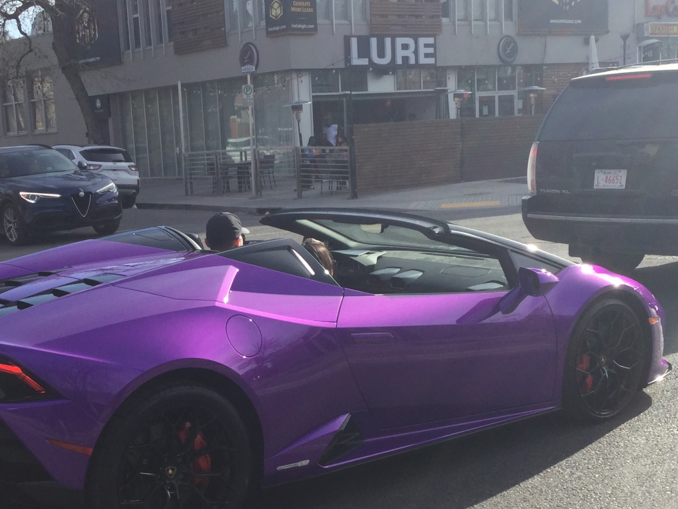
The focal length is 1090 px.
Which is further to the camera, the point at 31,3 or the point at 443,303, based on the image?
the point at 31,3

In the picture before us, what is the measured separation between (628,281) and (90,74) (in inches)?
1760

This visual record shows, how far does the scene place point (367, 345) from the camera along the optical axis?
186 inches

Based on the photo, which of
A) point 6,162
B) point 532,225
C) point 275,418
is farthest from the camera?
point 6,162

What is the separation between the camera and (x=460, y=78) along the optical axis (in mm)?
42690

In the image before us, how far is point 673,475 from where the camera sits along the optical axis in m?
5.06

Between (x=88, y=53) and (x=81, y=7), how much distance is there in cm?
484

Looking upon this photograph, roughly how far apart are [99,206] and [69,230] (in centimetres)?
164

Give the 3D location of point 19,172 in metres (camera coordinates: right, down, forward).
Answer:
(-5.60, -1.43, 19.01)

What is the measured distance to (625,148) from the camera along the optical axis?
9257 mm

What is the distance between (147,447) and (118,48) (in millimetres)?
43780

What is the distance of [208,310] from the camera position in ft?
14.1

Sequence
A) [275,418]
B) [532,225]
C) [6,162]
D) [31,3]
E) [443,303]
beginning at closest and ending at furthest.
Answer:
[275,418], [443,303], [532,225], [6,162], [31,3]

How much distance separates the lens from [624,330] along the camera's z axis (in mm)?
5934

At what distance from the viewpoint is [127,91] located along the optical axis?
1838 inches

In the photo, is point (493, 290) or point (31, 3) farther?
point (31, 3)

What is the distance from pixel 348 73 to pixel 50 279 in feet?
113

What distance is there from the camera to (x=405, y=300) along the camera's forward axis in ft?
16.4

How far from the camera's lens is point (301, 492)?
499 cm

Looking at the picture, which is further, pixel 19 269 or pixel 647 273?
pixel 647 273

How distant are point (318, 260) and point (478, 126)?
25.2m

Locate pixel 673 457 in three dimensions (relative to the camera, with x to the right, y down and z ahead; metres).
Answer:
(1.60, 0.98, 5.31)

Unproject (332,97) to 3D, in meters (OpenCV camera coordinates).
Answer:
(-0.21, -4.82, 34.30)
